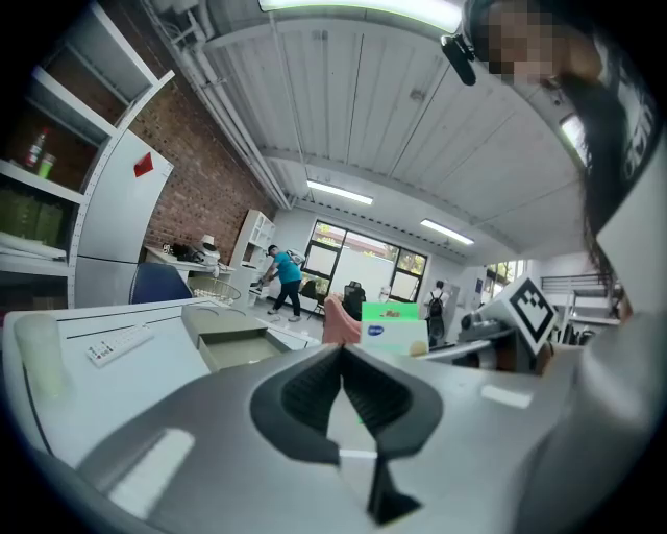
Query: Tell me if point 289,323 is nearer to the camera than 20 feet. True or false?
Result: True
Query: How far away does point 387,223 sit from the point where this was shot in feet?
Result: Close to 14.2 feet.
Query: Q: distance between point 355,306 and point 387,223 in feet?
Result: I'd say 8.2 feet.
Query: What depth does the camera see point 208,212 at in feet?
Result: 6.6 feet, roughly.
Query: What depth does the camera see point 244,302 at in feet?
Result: That's 9.1 feet.
